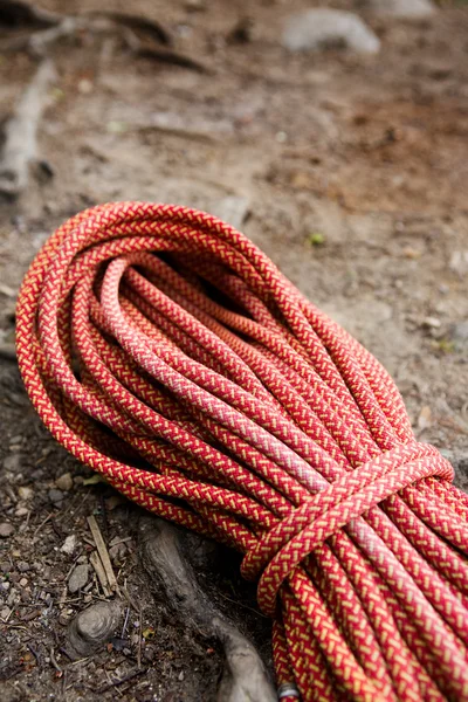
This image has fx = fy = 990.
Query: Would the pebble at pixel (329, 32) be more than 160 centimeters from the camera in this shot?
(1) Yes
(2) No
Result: 2
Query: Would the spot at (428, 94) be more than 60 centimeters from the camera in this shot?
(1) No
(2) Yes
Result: 2
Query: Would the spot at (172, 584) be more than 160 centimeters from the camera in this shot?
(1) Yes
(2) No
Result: 2
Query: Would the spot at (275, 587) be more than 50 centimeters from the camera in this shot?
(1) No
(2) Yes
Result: 2
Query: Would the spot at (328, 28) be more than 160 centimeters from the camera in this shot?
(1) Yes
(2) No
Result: 2
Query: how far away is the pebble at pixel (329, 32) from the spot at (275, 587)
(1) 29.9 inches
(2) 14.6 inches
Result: 1
